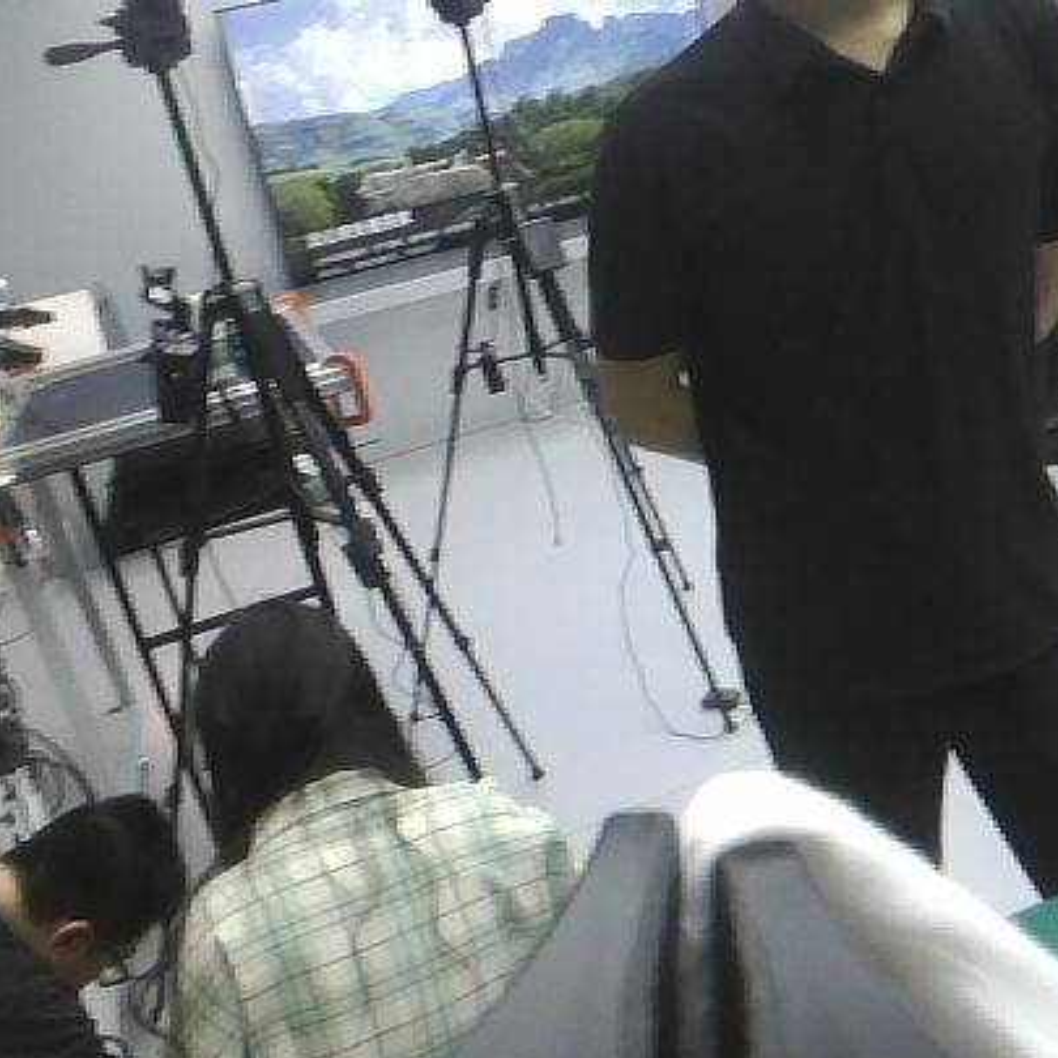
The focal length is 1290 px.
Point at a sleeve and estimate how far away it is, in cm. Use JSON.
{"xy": [636, 272], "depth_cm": 106.0}
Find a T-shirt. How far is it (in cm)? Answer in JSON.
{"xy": [821, 228], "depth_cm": 101.5}
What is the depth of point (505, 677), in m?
3.33
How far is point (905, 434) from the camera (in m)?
1.11
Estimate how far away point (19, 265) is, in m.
4.22
